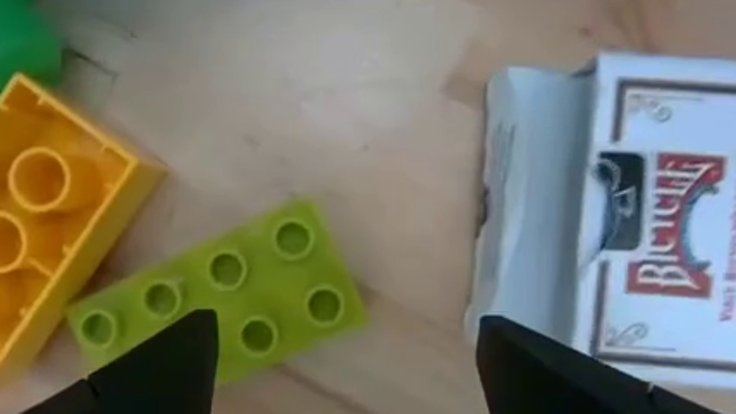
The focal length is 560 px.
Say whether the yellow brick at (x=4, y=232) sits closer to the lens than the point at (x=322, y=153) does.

yep

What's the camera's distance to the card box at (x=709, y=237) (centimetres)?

12.2 centimetres

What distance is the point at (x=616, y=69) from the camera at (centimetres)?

12.1 centimetres

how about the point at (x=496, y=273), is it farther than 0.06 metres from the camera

yep

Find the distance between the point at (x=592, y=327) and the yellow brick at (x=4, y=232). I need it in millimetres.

126 millimetres

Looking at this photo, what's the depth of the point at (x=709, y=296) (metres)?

0.122 metres

